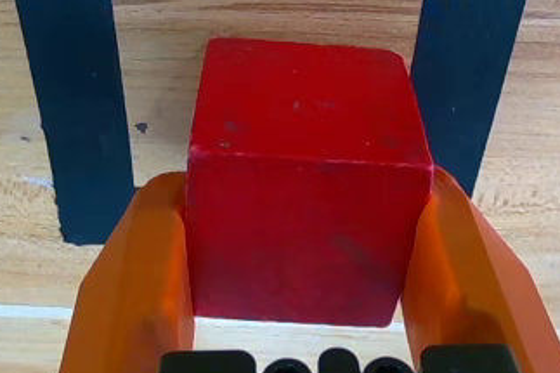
Query: Which should a helper touch first if told to work through the objects from right to left in this photo, the red cube at x=306, y=177 or the tape square at x=59, y=30?
Result: the red cube
Query: To drag a cursor across this photo from the tape square at x=59, y=30 to the red cube at x=306, y=177, which way would you move the mouse, right or left?
Result: right
